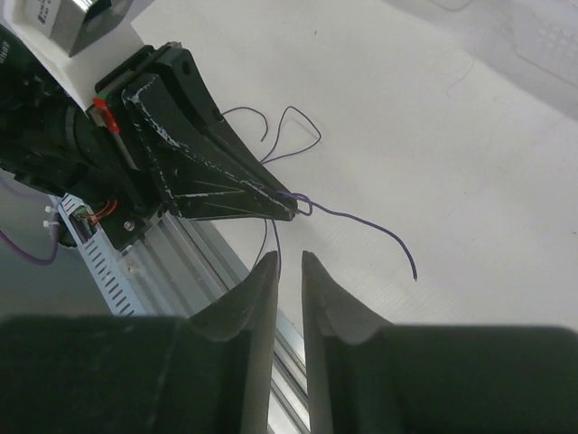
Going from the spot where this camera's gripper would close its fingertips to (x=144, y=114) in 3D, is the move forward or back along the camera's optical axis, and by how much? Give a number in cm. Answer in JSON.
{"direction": "forward", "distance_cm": 3.2}

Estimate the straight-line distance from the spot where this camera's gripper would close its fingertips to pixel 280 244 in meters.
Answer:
0.25

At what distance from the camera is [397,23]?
44.5 cm

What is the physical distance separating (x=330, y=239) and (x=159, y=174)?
0.21 metres

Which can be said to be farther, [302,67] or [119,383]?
[302,67]

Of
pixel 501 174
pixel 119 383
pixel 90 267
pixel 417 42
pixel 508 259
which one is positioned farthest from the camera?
pixel 90 267

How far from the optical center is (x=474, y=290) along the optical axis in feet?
1.09

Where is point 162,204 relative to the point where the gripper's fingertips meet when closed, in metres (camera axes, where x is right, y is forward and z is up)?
(-0.087, 0.093, 0.029)

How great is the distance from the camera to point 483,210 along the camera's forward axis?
0.35 metres

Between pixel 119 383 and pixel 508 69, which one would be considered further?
pixel 508 69

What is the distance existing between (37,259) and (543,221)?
0.62 m

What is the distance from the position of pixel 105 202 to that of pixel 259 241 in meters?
0.22

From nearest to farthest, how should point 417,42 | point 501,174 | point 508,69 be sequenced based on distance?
point 501,174 → point 508,69 → point 417,42

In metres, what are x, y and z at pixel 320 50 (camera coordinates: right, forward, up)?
(0.040, 0.466, 0.228)

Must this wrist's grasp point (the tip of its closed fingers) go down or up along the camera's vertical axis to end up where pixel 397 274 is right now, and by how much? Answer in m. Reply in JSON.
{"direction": "down", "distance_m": 0.035}

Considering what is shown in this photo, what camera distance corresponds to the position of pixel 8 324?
34 millimetres

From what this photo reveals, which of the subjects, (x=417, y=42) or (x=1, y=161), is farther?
(x=417, y=42)

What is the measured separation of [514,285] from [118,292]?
438 millimetres

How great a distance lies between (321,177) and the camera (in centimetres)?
41.0

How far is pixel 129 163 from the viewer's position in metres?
0.21

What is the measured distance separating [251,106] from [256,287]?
409 millimetres

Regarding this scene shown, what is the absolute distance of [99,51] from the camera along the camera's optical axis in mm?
178

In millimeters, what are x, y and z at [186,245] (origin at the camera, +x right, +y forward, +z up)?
(-127, 433, -29)

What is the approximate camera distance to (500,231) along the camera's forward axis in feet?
1.12

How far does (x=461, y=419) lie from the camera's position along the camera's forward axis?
1.12 inches

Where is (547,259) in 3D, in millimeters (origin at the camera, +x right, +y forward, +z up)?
(238, 323, -34)

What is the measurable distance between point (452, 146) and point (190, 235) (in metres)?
0.32
